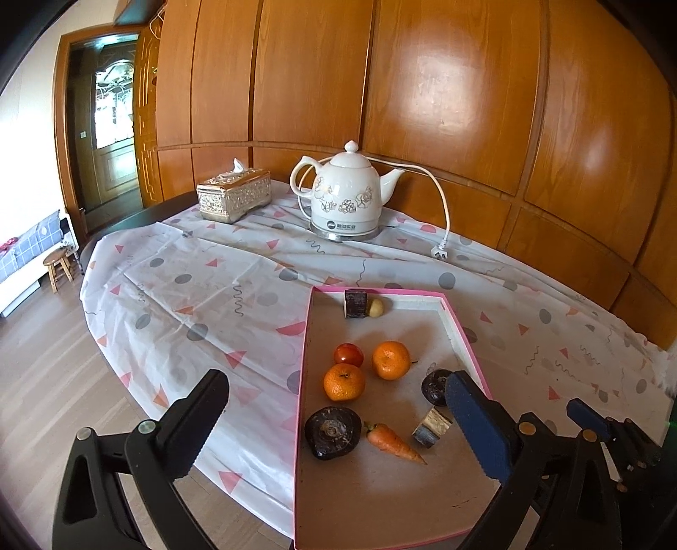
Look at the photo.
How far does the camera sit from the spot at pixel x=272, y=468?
I'd estimate 185 millimeters.

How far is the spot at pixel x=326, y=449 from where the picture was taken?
Approximately 181 millimeters.

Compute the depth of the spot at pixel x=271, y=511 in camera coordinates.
159 millimeters or so.

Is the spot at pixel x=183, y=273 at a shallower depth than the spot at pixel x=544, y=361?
no

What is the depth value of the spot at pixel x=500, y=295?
Close to 400 millimeters.

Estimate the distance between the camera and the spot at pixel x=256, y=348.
It's roughly 287 millimeters from the lens.

